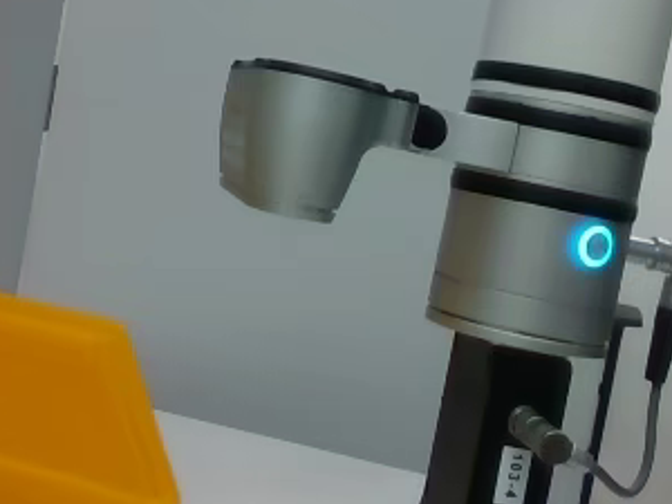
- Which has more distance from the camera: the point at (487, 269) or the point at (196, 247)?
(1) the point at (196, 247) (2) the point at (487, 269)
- 1
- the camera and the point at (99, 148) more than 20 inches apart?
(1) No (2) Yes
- 2
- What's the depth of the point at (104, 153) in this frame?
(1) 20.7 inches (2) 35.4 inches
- 2
